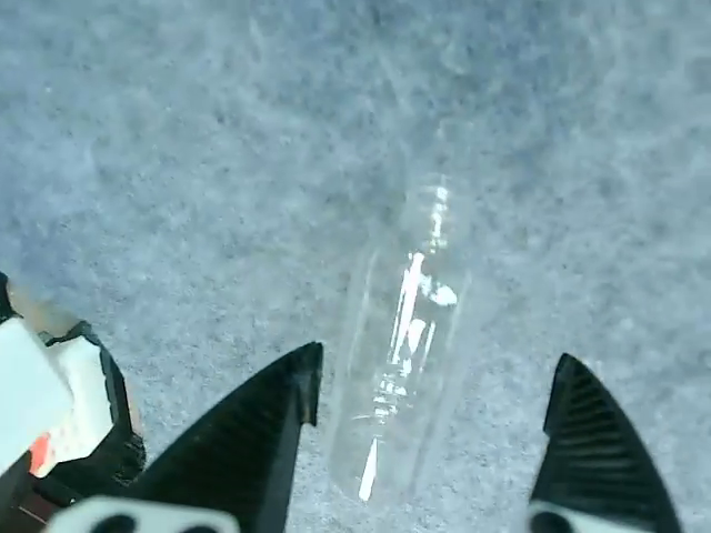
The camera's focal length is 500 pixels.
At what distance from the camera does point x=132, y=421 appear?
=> Around 23.0 centimetres.
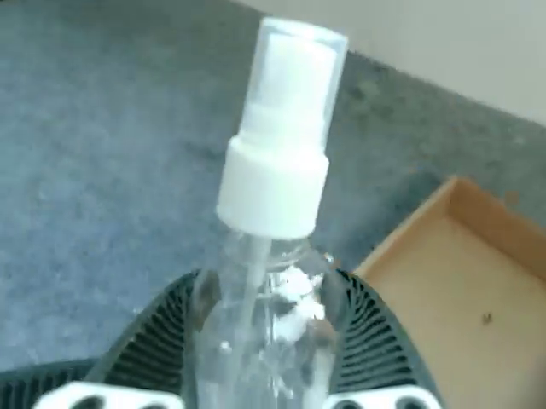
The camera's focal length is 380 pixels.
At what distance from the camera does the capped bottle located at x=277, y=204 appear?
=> Around 9.1 centimetres.
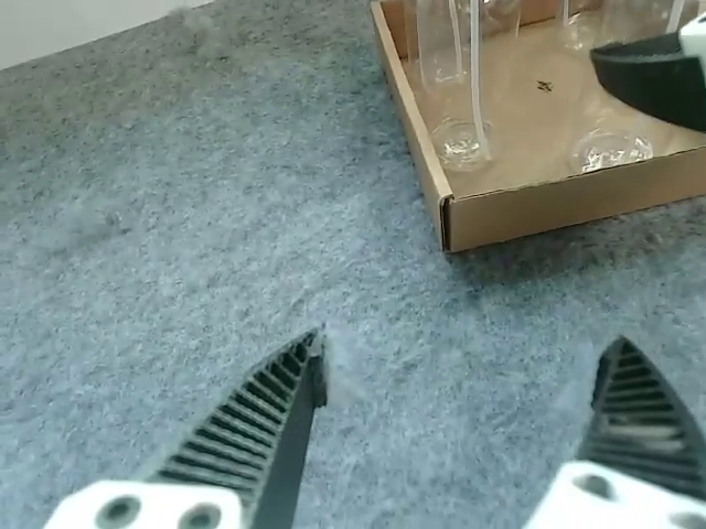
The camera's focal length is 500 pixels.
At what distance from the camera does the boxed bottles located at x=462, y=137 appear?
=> Around 26.7 centimetres.
